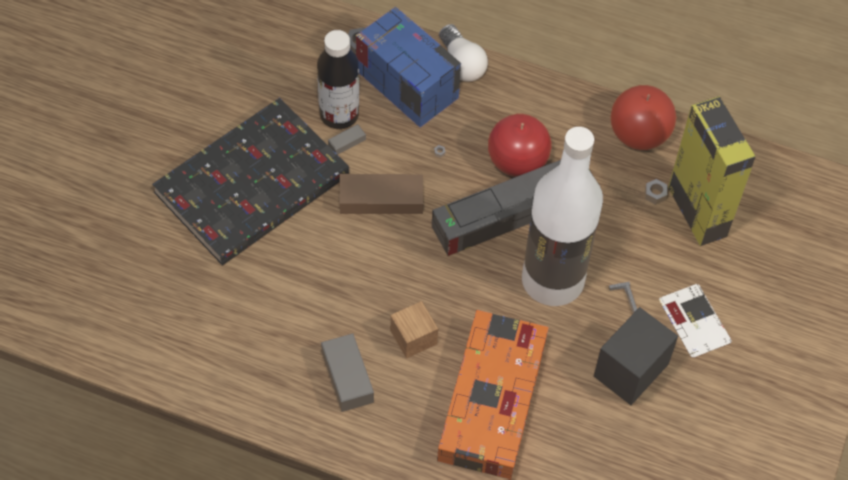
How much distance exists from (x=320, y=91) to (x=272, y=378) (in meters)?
0.372

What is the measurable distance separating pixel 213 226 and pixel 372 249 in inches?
7.65

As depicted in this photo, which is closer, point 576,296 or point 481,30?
point 576,296

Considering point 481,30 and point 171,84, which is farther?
point 481,30

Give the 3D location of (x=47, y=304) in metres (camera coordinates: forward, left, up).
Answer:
(1.999, 0.447, -0.077)

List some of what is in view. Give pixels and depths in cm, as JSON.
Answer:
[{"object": "card", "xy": [695, 320], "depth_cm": 201.1}, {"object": "block", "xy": [414, 329], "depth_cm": 194.9}]

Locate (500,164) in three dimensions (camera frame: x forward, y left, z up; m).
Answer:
(2.071, -0.094, 0.093)

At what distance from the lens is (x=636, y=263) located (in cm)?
205.0

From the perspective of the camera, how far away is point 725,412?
6.402ft

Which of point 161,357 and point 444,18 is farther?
point 444,18

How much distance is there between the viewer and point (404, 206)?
6.763 ft

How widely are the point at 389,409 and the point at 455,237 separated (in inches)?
8.87

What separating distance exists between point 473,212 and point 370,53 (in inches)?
9.99

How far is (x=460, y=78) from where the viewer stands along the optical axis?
216.0 cm

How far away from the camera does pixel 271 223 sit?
2045 mm

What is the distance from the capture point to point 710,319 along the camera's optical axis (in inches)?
79.22

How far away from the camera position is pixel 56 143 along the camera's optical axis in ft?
6.943

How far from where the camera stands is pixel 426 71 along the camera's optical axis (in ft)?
6.866
